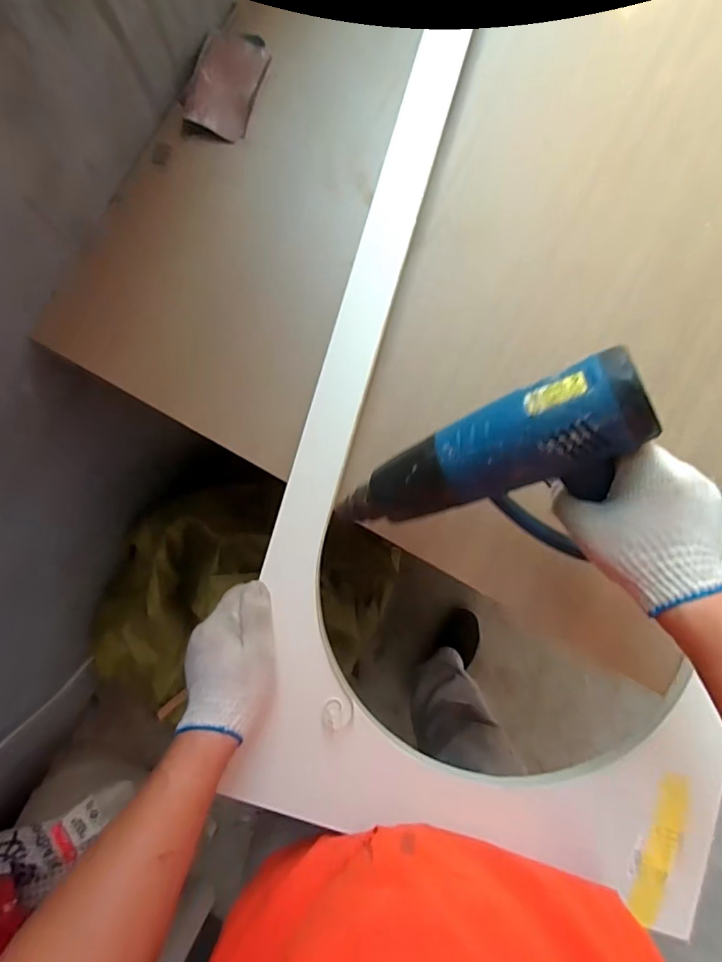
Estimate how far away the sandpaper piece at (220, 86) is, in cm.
54.1
